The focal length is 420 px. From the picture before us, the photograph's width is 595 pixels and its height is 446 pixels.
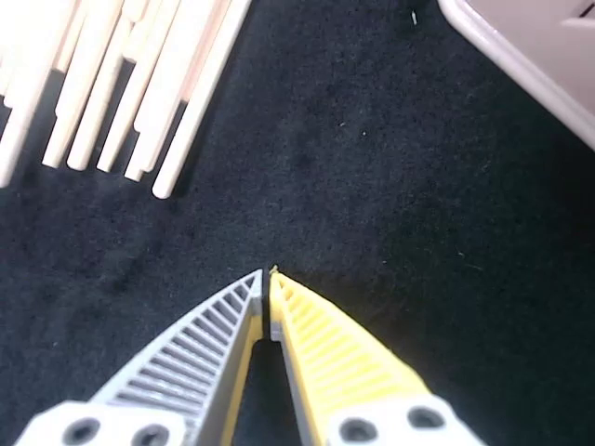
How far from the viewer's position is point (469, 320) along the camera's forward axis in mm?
143

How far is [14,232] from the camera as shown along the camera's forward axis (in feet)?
0.536

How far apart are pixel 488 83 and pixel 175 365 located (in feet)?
0.434

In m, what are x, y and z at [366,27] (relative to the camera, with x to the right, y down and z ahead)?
(0.028, -0.067, 0.149)

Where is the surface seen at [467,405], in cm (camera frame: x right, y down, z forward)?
(6.0, 6.3, 14.2)

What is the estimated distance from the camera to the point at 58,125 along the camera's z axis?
0.546 ft

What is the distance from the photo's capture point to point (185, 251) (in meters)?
0.158

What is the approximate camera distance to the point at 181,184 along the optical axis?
0.525 feet

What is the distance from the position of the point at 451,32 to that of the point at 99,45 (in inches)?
5.09

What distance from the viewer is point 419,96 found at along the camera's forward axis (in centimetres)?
14.6

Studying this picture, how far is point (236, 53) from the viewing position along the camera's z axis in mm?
154

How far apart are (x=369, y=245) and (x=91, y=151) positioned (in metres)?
0.113

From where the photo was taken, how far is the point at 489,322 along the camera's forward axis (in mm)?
142

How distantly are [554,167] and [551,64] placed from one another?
3.4cm
